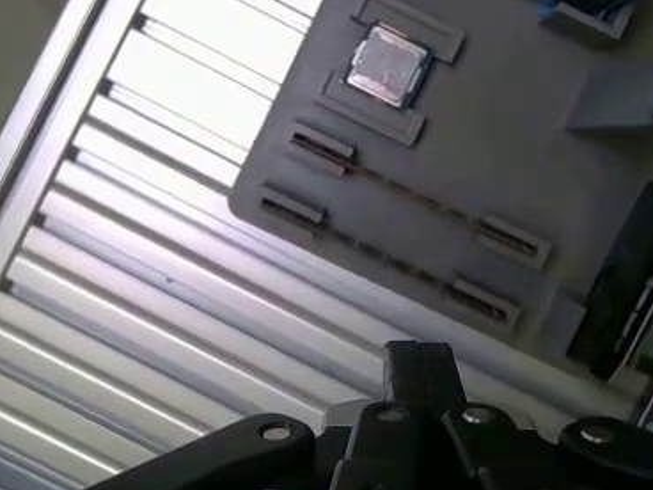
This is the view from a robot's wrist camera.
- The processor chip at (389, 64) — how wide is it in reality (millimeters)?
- 35 millimeters
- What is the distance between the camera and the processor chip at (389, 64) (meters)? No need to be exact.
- 0.35 meters
